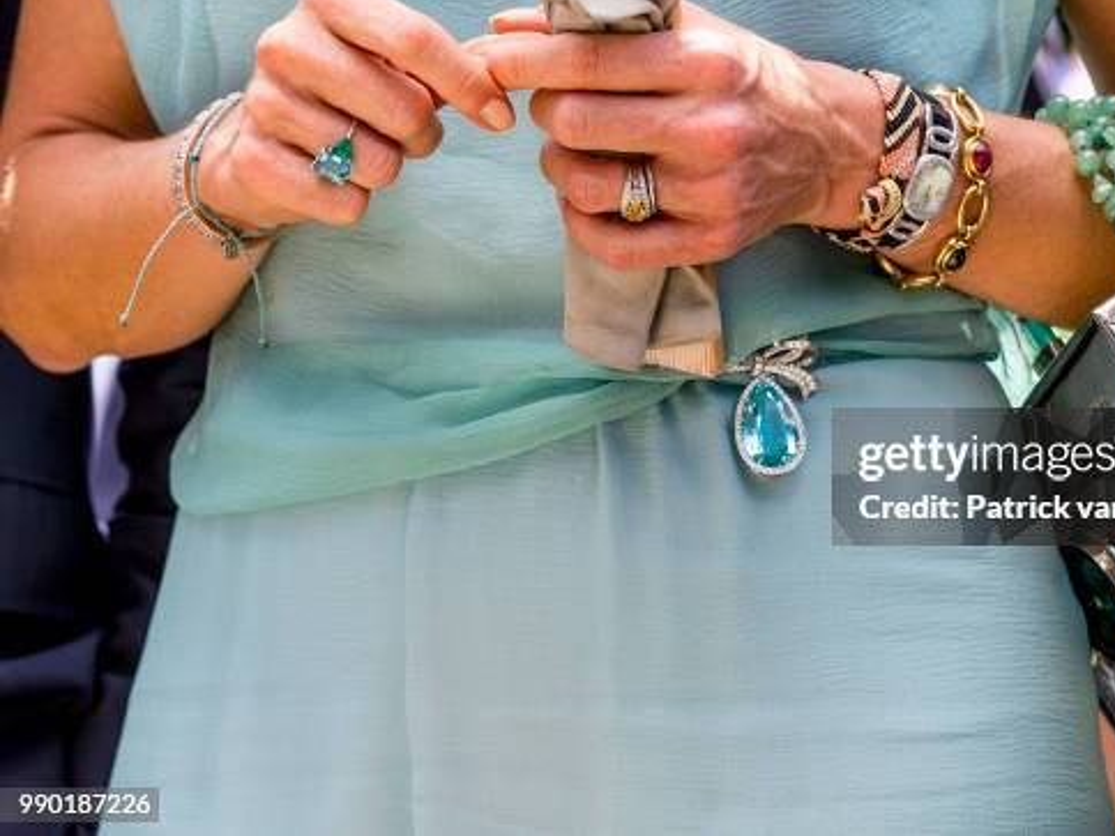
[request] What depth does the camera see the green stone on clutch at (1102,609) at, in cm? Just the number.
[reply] 95.3
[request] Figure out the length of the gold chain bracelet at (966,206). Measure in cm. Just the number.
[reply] 6.3
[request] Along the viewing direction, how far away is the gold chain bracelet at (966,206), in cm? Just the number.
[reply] 93.5
